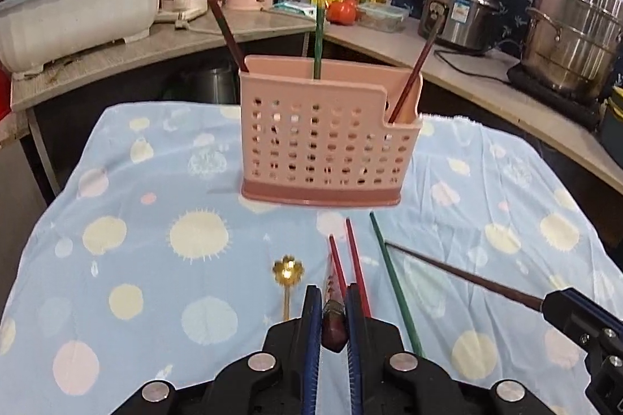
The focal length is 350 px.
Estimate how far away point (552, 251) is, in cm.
37.7
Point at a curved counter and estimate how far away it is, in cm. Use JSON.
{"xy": [501, 91], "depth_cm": 75.8}
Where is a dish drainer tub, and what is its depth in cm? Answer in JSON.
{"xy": [77, 1], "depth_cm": 45.3}
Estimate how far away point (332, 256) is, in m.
0.34
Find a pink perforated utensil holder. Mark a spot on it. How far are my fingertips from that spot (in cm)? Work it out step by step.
Where the fingertips would meet: pixel (332, 295), depth ≈ 13.1 cm
Pink perforated utensil holder: pixel (328, 139), depth ≈ 34.1 cm
Ahead = object depth - fingertip depth = 34.1 - 13.1 = 21.0 cm
Right of the fingertips ≈ -0.4 cm
Down from the fingertips ≈ -9.9 cm
Straight-line distance = sqrt(ahead^2 + right^2 + down^2) = sqrt(21.0^2 + (-0.4)^2 + (-9.9)^2) = 23.2 cm
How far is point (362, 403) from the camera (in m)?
0.07
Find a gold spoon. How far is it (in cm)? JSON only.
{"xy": [287, 279], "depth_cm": 30.9}
